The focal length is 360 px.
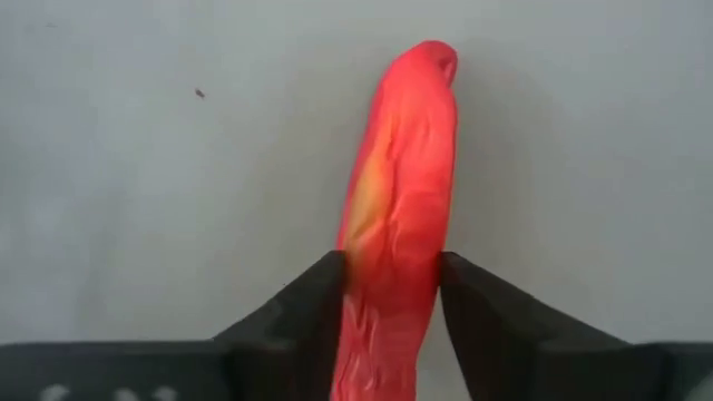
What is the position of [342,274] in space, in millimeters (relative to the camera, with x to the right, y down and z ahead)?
(-4, 18, 93)

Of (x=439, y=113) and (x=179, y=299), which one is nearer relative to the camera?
(x=439, y=113)

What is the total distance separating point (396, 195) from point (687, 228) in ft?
0.41

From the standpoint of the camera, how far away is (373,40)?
12.1 cm

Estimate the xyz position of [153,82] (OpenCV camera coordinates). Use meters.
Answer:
(-0.070, -0.041, 0.121)

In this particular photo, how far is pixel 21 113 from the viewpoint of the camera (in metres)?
0.12

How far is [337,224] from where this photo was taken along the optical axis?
0.13 m

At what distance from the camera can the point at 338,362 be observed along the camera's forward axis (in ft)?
0.35

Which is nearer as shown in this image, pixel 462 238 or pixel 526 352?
pixel 526 352

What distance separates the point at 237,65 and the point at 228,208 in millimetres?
50

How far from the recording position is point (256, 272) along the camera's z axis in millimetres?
134

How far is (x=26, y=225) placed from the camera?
5.03 inches

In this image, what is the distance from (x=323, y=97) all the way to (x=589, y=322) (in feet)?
0.45

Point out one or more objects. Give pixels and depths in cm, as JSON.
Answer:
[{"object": "red chili", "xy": [397, 212], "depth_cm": 9.7}]

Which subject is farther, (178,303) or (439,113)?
(178,303)

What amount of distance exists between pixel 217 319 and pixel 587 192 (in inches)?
5.79

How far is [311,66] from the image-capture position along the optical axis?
12.2cm

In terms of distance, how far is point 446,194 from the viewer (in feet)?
0.32
